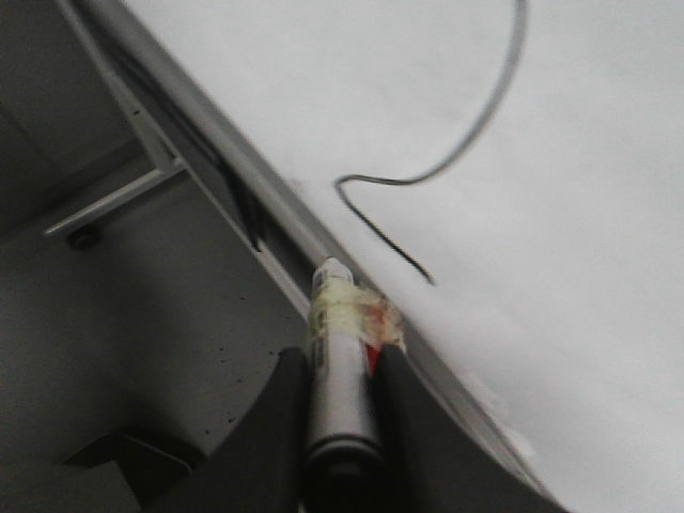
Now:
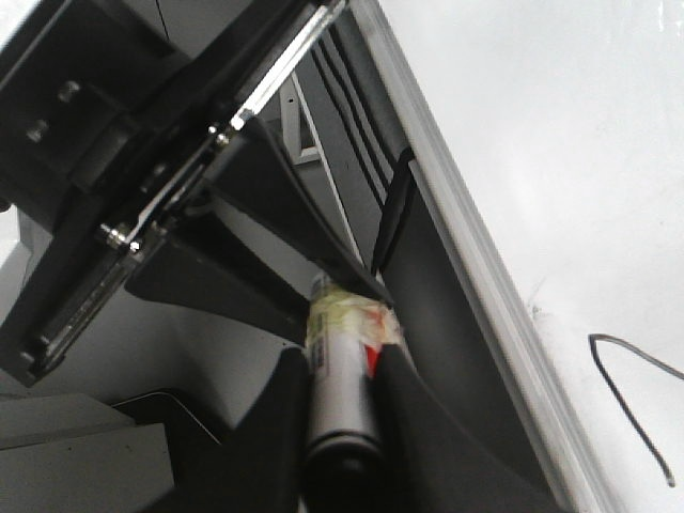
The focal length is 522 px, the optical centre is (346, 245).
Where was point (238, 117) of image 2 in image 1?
out of view
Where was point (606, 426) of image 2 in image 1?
[371, 256]
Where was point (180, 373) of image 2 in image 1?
[124, 410]
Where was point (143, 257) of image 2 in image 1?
moved
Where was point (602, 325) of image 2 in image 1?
[339, 170]
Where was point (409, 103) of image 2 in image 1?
[147, 39]
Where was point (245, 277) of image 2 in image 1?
moved
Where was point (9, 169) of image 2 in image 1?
moved
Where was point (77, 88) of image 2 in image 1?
moved
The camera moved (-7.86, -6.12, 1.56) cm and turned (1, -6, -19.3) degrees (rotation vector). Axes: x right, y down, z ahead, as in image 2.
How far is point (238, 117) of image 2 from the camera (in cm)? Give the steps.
Match in image 1: out of view, so can't triangulate
Depth by eye ≈ 13.8 cm
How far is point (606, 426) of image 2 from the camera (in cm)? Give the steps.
Match in image 1: (371, 256)
Lens distortion: small
Corrected for the turn = (371, 256) rotated by (-1, 6, 19.3) degrees = (419, 282)
Disparity in x = 419 − 606 = -187 px
Pixels from centre = 419 − 346 = 73 px
Depth = (focal length × move right − pixels from centre × move ahead) ÷ disparity = (522 × (-7.86) − 73 × 1.56) ÷ (-187) = (-4102.92 − 113.88) ÷ (-187) = -4216.8 ÷ (-187) = 22.5 cm
